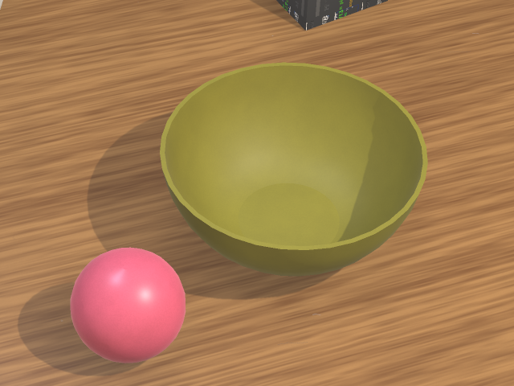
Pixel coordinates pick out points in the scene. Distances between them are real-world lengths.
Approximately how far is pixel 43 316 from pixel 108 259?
7.7 centimetres

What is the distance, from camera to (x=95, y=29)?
3.240 ft

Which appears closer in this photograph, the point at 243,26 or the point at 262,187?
the point at 262,187

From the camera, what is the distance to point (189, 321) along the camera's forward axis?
798 millimetres

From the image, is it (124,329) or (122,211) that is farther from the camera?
(122,211)

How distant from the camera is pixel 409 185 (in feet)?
2.70

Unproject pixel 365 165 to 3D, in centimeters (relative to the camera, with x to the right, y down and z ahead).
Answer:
(7.2, -1.8, 86.5)

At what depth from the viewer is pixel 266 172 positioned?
0.88 m

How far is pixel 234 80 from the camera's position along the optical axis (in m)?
0.86

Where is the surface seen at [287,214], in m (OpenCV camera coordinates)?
(0.020, 0.014, 0.856)

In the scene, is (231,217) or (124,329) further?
(231,217)

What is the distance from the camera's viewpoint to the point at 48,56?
0.96m

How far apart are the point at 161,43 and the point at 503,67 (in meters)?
0.25

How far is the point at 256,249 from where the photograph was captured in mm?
757

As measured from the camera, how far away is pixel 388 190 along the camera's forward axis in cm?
84.4

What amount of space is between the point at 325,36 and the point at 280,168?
0.502ft

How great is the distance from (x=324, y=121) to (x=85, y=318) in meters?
0.23
